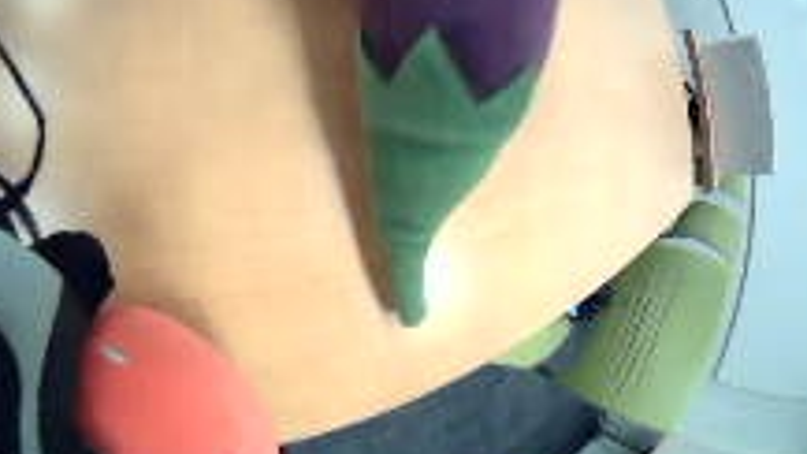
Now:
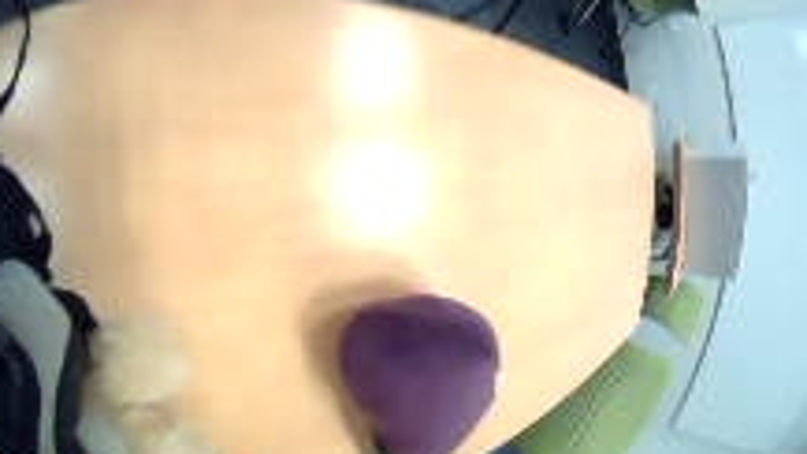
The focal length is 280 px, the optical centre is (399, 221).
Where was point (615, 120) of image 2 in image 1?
out of view
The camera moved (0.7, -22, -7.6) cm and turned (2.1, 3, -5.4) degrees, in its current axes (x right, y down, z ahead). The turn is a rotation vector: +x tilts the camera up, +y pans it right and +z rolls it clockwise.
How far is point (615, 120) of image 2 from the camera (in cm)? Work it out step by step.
Same point in image 1: out of view, so can't triangulate
Depth by eye: about 30.0 cm
